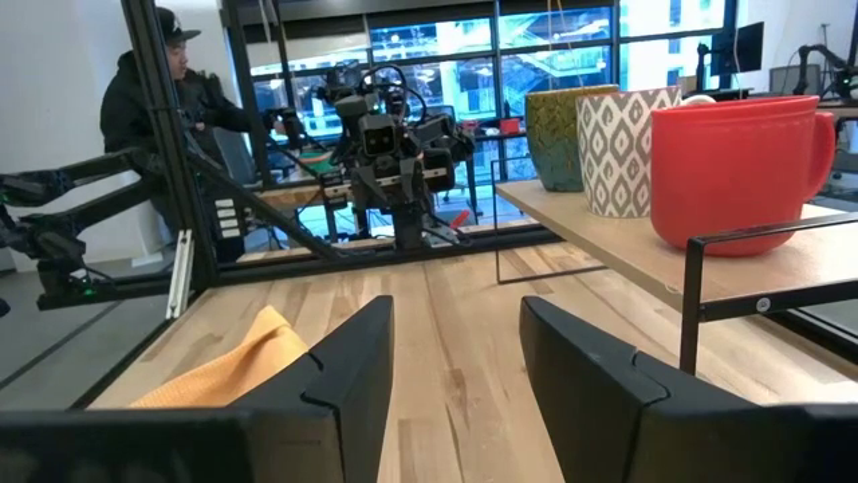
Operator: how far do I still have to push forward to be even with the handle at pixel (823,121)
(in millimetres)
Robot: 166 mm
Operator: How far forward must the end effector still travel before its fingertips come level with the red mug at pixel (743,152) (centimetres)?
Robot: 14.4 cm
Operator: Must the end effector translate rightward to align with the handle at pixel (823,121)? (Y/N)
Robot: Y
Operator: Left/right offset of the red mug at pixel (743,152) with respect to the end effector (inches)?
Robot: 6.4 in to the right
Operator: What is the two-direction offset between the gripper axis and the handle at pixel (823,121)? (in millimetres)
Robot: 220 mm to the right, 33 mm up
